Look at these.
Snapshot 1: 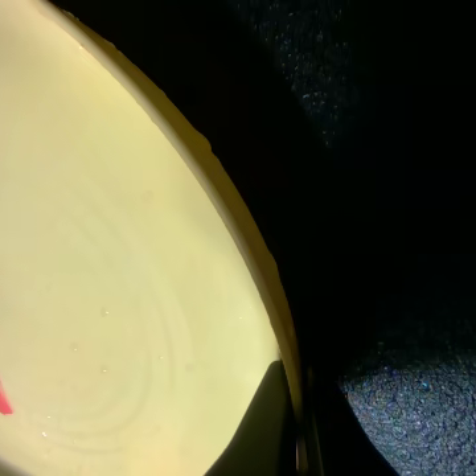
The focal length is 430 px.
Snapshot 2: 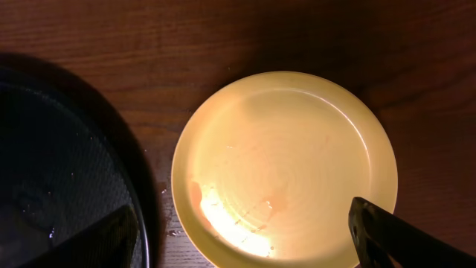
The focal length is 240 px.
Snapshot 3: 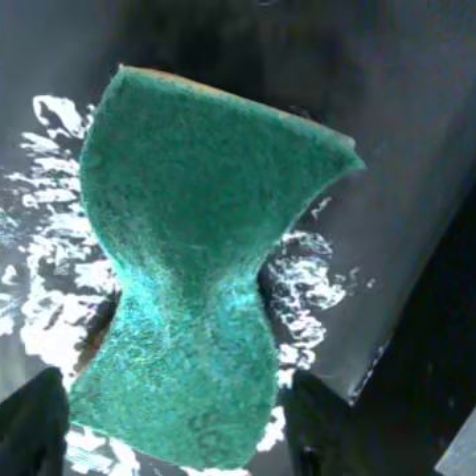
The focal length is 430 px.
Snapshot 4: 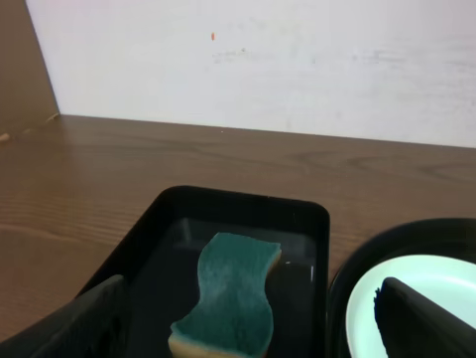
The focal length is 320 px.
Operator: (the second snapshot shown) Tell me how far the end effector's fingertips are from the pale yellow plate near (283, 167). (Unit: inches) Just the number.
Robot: 5.4
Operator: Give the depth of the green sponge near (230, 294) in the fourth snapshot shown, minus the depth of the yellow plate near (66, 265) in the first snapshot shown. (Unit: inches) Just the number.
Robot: 5.2
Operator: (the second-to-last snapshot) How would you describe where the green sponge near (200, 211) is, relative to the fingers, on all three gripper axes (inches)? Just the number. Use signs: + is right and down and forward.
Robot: (0.3, -1.2, 1.3)
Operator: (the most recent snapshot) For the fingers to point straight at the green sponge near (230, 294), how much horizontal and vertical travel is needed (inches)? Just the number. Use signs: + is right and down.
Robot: (-0.7, 4.9)
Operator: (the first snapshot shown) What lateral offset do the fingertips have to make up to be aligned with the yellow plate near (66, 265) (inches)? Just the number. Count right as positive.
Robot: -2.6
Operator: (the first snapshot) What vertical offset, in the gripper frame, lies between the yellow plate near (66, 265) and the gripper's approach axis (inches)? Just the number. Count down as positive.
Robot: -0.4
